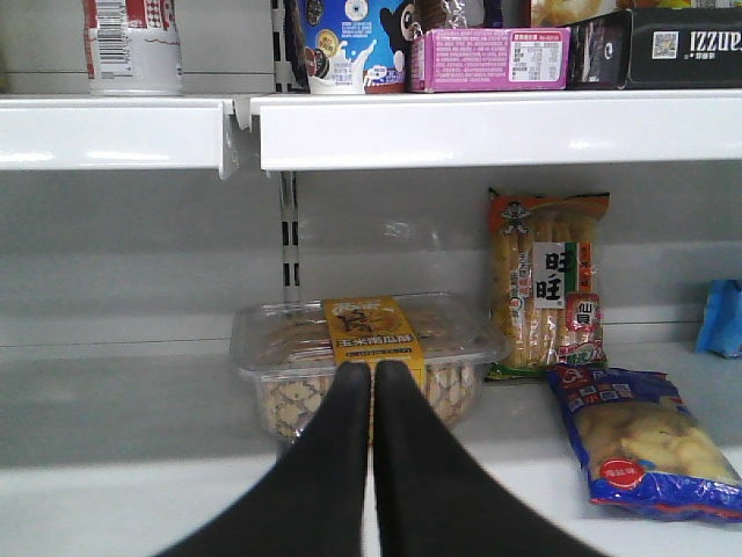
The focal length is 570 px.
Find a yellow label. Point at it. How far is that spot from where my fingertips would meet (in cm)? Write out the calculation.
Where the fingertips would meet: pixel (373, 404), depth: about 12.0 cm
Yellow label: pixel (372, 331), depth: about 51.8 cm
Forward = object depth - fingertip depth = 51.8 - 12.0 = 39.8 cm
Right of the fingertips: about -0.1 cm
Down from the fingertips: about 3.3 cm
Total distance = sqrt(forward^2 + right^2 + down^2) = sqrt(39.8^2 + (-0.1)^2 + 3.3^2) = 39.9 cm
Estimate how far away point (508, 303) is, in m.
0.62
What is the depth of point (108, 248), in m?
0.64
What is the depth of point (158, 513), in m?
0.44
